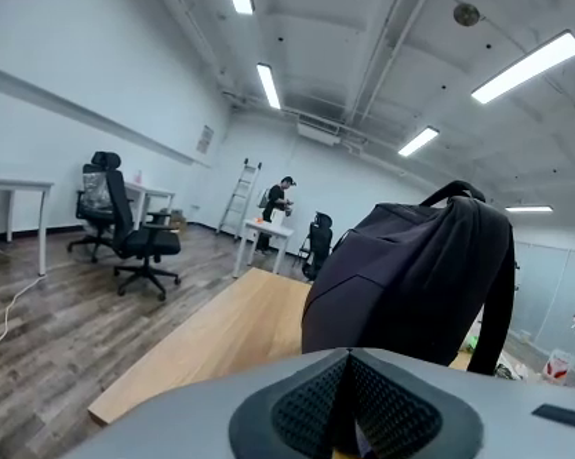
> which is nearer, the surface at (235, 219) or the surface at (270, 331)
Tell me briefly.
I'd say the surface at (270, 331).
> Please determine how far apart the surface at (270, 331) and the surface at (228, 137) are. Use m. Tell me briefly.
Around 5.33 meters.
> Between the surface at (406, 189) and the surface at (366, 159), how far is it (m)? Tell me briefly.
1.22 meters
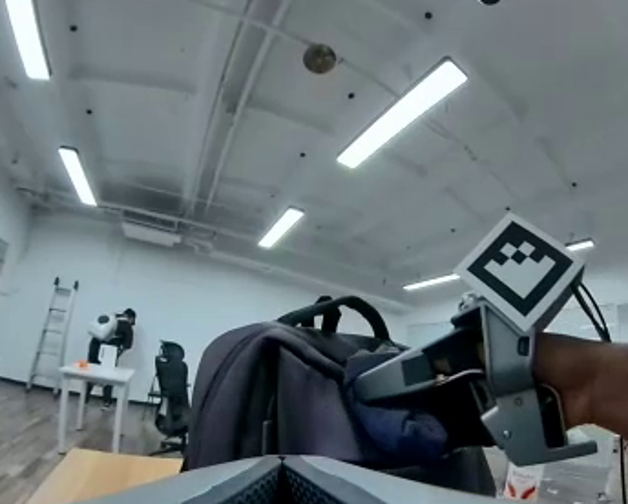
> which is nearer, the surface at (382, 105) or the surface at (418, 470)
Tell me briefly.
I'd say the surface at (418, 470).
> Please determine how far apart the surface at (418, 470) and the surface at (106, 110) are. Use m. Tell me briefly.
Around 3.76 meters.
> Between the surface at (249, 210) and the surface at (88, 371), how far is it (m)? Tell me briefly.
3.59 meters
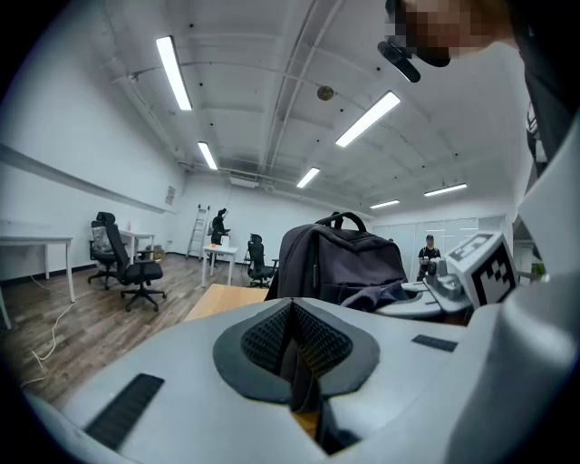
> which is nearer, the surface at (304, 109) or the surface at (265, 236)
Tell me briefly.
I'd say the surface at (304, 109).
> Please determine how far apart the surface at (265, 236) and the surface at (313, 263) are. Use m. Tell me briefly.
Around 4.54 meters.
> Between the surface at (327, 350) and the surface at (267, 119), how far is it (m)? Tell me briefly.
3.18 meters
